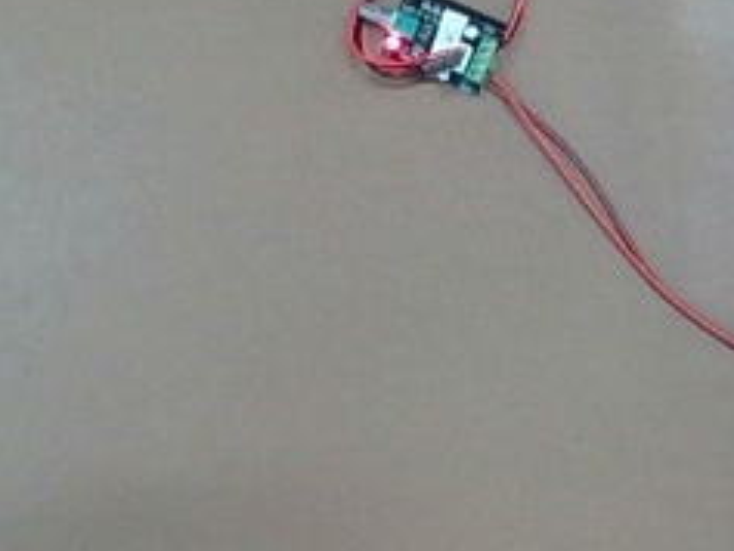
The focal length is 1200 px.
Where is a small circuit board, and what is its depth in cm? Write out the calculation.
Location: (444, 29)
Endpoints: (391, 17), (494, 61)
Apparent size = sqrt((494 - 391)^2 + (61 - 17)^2) = 112 px
Physical size ≈ 5.0 cm
Distance from the camera = focal length * physical size / apparent size = 1200 * 5.0 / 112 = 53.6 cm
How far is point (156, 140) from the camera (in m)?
0.56
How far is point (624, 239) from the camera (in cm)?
56.3
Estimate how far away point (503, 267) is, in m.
0.57
